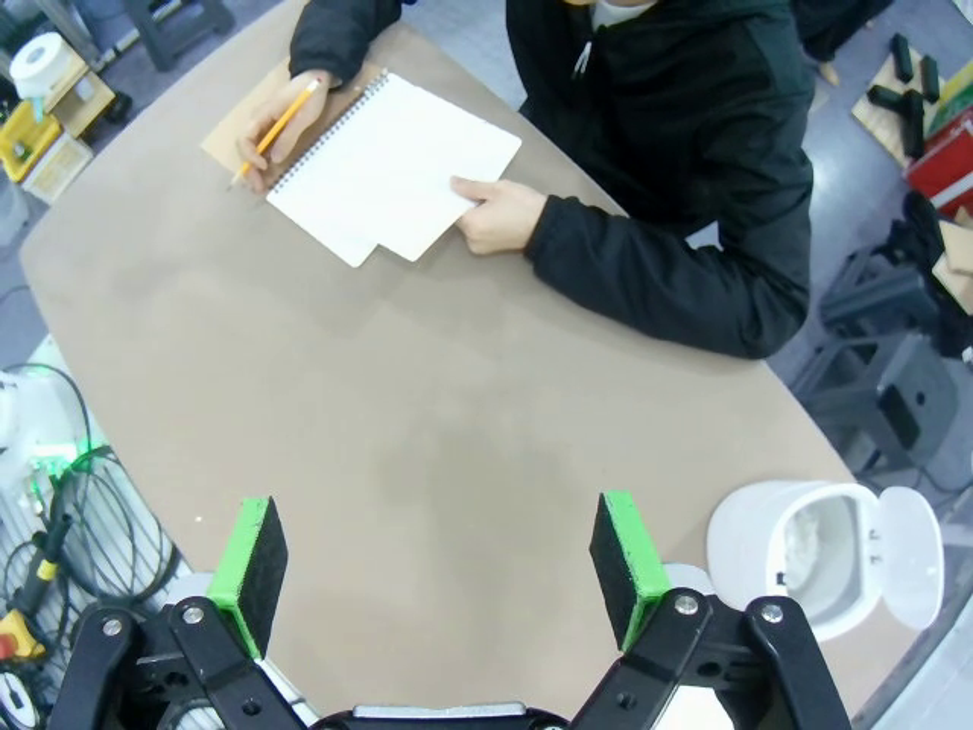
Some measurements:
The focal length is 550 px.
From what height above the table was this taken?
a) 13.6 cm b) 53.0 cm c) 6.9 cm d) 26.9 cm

b) 53.0 cm

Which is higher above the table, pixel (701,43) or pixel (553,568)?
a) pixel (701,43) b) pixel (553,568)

a) pixel (701,43)

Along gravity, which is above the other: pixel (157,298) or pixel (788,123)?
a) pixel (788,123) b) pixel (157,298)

a) pixel (788,123)

